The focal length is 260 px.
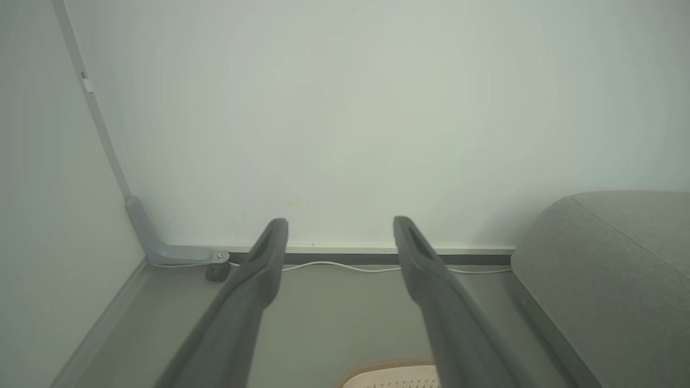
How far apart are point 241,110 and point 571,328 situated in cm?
78.8

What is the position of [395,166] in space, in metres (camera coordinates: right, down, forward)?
(0.119, -0.091, 0.637)

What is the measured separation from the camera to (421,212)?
71.8cm

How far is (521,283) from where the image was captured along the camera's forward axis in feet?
2.075

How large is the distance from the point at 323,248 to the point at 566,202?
0.594m

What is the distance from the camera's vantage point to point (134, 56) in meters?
0.473

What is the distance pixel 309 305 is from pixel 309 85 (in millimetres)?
518

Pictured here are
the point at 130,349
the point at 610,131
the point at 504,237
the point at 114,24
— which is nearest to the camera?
the point at 114,24

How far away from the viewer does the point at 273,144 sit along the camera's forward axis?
59.0 centimetres

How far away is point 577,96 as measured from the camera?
56.3cm

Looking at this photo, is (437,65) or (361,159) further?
(361,159)

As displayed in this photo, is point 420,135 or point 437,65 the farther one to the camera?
point 420,135

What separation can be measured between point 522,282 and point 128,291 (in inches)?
37.57

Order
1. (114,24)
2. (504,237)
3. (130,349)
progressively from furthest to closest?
(504,237)
(130,349)
(114,24)

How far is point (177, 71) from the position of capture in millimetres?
495

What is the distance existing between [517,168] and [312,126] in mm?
517

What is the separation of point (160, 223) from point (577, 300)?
96.9 centimetres

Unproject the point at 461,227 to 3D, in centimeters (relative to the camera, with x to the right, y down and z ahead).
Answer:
(33.1, 6.6, 75.6)

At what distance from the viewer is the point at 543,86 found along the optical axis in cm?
54.8

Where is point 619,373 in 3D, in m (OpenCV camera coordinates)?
(0.438, 0.275, 0.390)

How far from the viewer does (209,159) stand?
600 millimetres

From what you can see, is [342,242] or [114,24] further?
[342,242]

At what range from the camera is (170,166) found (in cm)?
60.4
